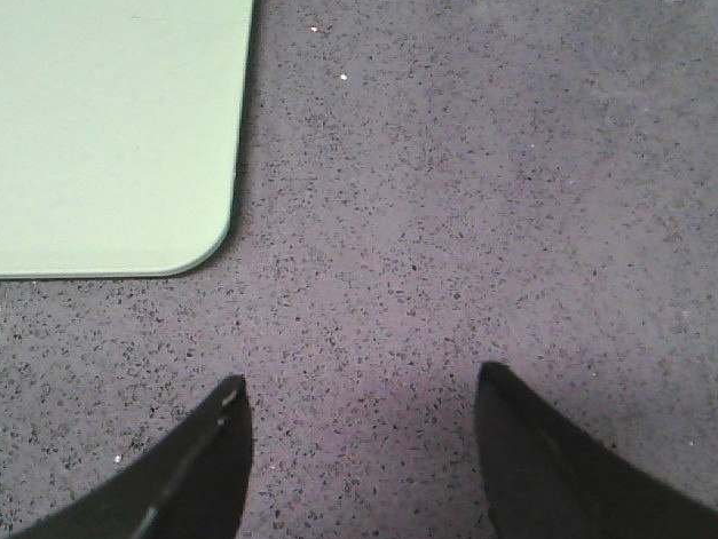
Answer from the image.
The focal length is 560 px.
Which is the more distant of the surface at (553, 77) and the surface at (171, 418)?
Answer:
surface at (553, 77)
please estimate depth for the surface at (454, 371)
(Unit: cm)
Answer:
27
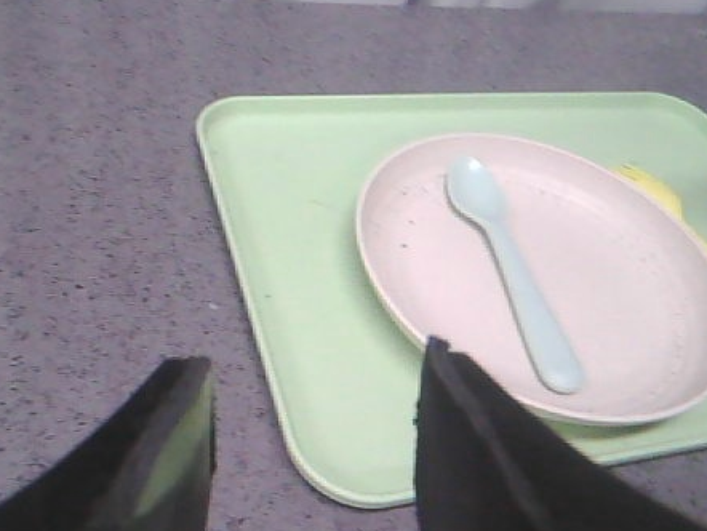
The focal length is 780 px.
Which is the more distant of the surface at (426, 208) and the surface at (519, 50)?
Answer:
surface at (519, 50)
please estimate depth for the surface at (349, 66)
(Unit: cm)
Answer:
56
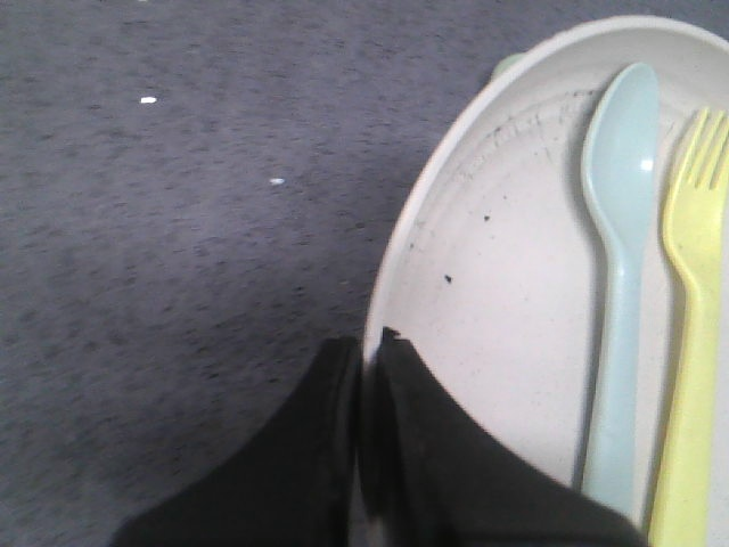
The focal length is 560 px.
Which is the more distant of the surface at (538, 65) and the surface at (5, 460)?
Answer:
surface at (5, 460)
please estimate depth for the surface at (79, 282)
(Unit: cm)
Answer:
24
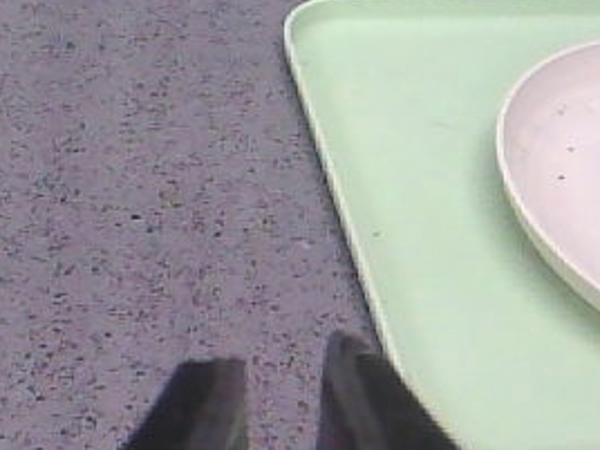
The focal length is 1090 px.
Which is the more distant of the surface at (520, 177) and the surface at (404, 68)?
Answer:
surface at (404, 68)
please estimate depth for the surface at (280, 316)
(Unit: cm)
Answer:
38
